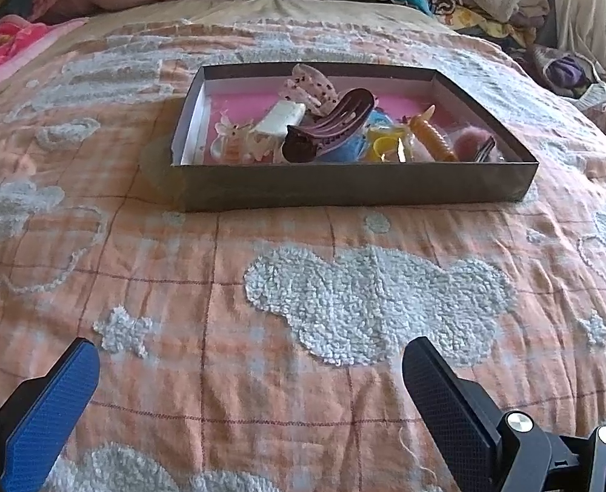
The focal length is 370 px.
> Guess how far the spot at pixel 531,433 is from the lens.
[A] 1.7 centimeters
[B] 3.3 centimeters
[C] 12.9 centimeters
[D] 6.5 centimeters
[D]
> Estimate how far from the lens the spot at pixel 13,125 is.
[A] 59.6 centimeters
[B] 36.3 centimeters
[B]
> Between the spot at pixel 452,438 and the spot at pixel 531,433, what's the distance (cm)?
2.2 centimeters.
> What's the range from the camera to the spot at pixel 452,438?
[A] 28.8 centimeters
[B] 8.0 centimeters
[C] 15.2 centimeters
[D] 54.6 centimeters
[B]
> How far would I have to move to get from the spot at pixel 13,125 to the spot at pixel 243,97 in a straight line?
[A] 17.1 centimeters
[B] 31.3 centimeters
[B]
